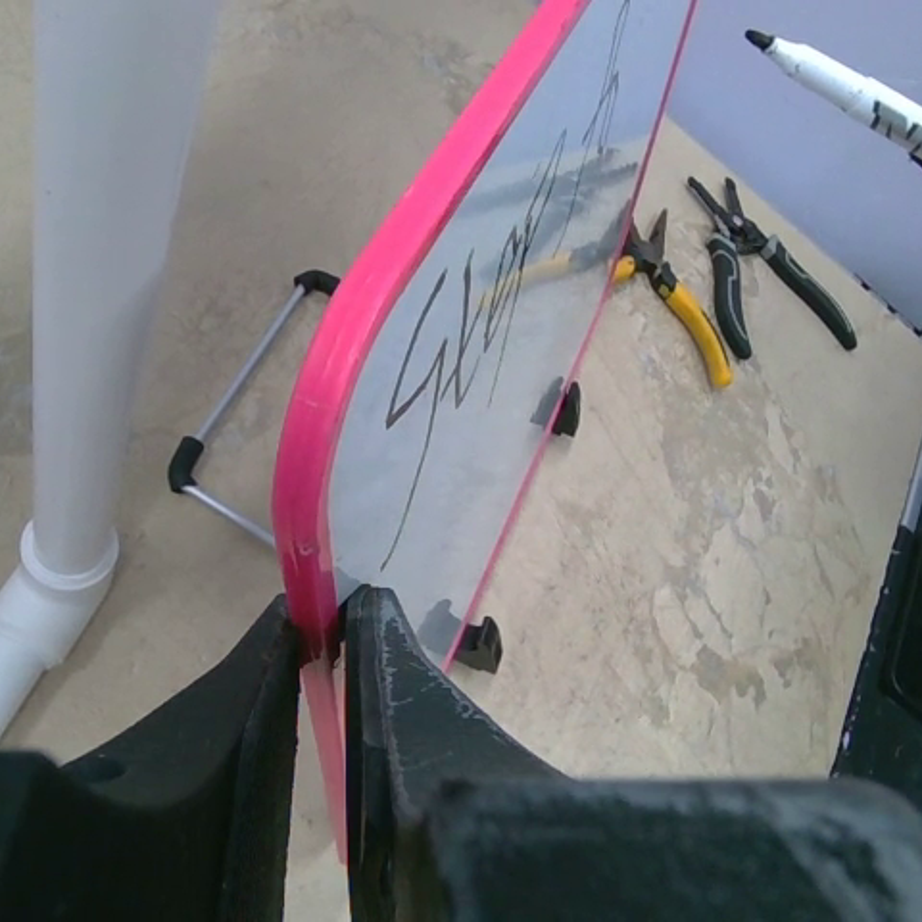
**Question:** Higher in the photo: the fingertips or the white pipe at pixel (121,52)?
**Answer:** the white pipe at pixel (121,52)

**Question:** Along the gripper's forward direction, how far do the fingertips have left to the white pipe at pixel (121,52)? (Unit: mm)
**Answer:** 47 millimeters

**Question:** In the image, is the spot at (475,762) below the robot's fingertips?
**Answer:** yes

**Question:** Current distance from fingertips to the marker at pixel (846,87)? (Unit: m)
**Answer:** 0.194 meters

